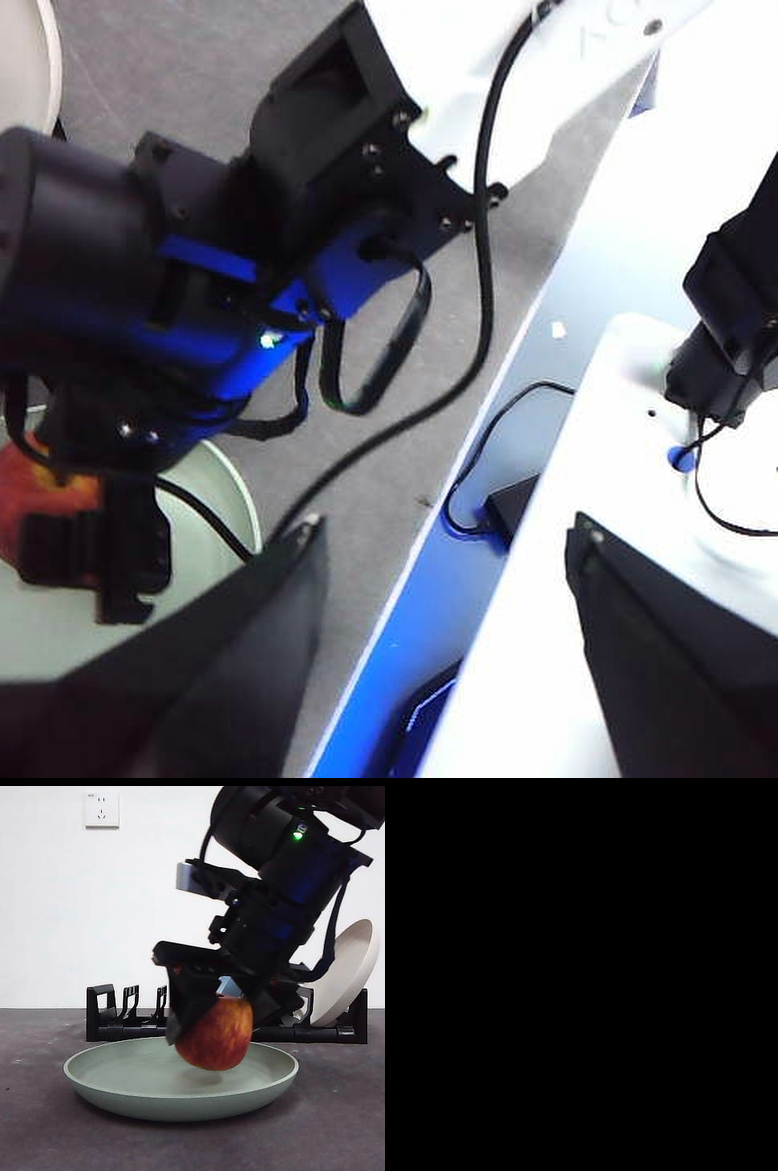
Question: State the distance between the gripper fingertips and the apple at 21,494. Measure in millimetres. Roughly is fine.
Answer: 275 mm

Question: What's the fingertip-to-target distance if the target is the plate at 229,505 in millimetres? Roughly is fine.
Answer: 339 mm

